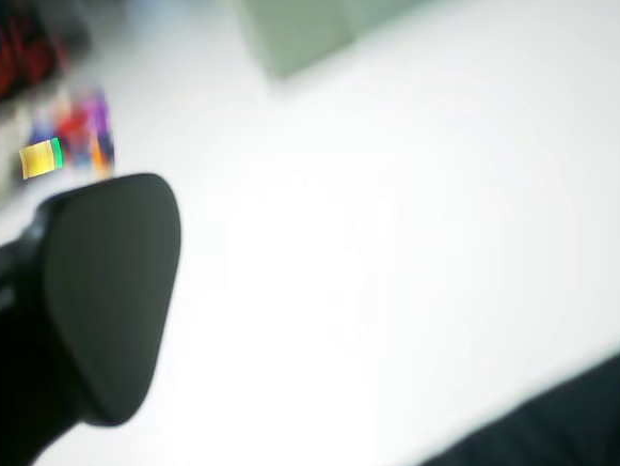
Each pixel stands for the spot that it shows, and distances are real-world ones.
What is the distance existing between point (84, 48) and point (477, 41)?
78.1 centimetres

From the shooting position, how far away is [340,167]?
0.485 m

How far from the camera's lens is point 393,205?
42.0 centimetres

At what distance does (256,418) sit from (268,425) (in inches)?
0.45

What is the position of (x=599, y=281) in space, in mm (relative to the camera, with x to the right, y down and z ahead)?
(157, 26, 293)

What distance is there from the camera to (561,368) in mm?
271

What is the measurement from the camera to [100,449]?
40.2 cm

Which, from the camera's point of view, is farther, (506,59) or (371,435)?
(506,59)

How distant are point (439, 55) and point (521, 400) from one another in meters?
0.356

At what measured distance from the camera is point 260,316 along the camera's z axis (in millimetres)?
409

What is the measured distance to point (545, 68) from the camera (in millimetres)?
439

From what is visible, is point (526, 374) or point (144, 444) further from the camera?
point (144, 444)

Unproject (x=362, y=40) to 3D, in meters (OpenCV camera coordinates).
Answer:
(0.054, -0.190, 0.588)

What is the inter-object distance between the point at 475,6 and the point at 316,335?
1.217 feet

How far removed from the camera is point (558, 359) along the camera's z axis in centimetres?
27.5

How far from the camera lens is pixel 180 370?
0.413 metres

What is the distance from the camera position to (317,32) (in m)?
0.581

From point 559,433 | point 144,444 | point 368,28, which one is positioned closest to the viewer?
point 559,433

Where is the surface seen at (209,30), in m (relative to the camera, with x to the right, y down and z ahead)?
(-0.131, -0.277, 0.858)

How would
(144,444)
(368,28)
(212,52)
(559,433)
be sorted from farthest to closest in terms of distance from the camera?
(212,52) → (368,28) → (144,444) → (559,433)

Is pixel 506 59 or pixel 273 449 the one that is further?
pixel 506 59

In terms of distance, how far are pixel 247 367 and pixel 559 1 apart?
1.334 ft

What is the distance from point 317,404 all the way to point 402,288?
0.289ft
